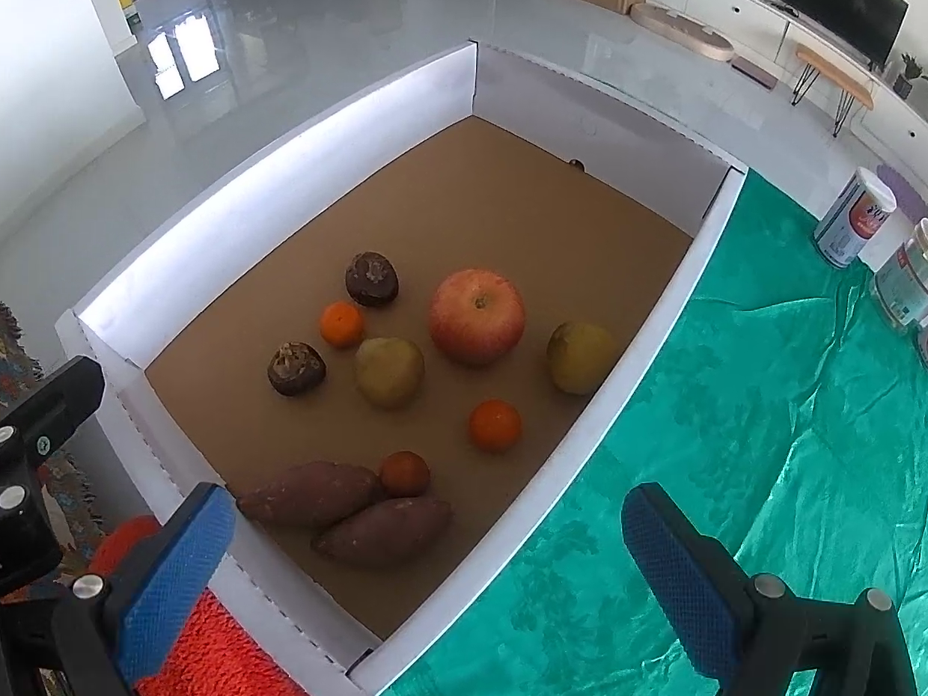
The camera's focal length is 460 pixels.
Exchanging the dark fruit at 295,367 with the apple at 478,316, does the dark fruit at 295,367 travel toward the image's left or right side?
[A] left [B] right
[B] right
If the arm must stay on the far side of the apple from the dark fruit at 295,367, which side of the apple should it be on, right or left?
[A] right [B] left
[A] right
